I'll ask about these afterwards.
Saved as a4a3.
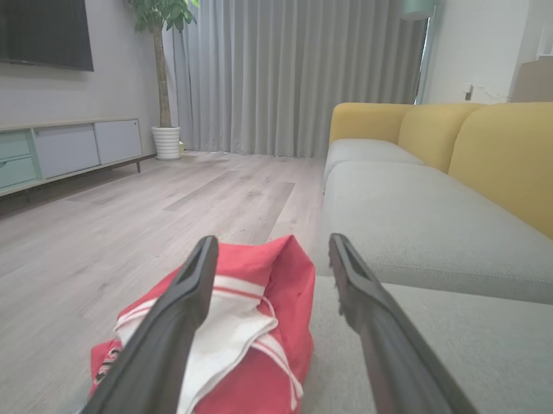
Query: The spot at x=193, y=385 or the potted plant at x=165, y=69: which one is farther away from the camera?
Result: That's the potted plant at x=165, y=69.
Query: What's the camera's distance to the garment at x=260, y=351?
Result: About 23 centimeters.
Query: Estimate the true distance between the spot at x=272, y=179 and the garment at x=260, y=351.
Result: They're about 237 centimeters apart.
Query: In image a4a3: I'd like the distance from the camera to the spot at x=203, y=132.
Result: It's roughly 395 centimeters from the lens.
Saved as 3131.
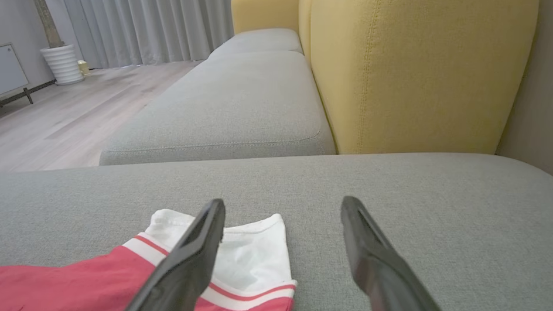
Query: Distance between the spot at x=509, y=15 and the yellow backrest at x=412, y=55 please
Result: The distance is about 15 centimeters.
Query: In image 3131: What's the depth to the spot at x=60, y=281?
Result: It's 18 centimeters away.
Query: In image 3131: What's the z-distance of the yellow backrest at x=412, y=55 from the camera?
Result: 49 centimeters.
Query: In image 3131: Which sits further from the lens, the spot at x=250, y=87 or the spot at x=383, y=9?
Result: The spot at x=250, y=87 is further away.
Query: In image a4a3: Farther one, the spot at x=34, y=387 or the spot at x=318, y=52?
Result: My answer is the spot at x=318, y=52.
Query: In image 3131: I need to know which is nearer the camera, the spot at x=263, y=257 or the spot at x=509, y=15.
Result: The spot at x=263, y=257 is in front.
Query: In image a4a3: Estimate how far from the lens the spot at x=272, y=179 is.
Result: Around 257 centimeters.
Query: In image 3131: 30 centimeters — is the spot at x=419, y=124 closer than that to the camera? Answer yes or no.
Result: No.
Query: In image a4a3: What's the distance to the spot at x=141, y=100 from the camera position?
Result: Its depth is about 312 centimeters.
